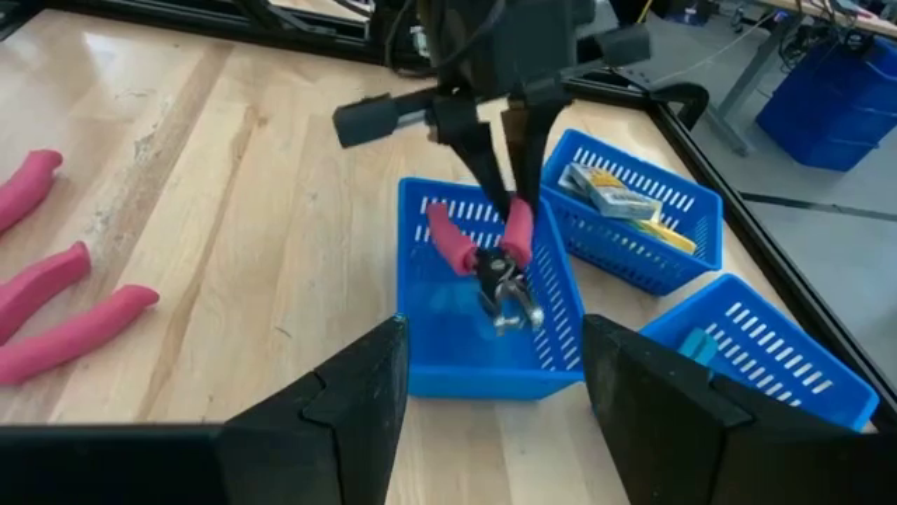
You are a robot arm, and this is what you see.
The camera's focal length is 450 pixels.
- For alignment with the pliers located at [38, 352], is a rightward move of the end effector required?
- No.
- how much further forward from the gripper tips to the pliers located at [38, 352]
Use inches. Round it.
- Approx. 4 inches.
